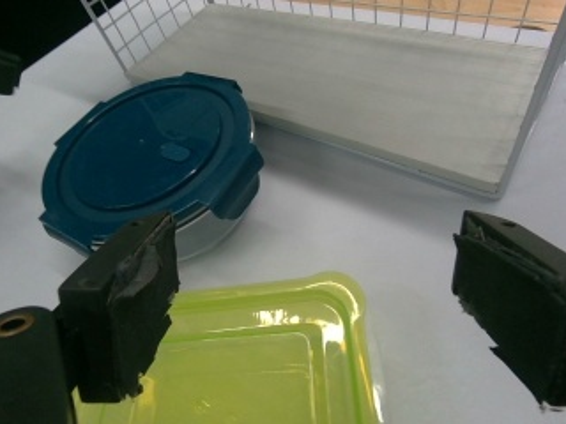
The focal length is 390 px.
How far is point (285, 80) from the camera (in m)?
0.357
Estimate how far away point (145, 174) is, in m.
0.236
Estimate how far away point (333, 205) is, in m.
0.281
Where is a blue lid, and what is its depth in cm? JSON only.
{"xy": [160, 154], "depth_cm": 24.4}
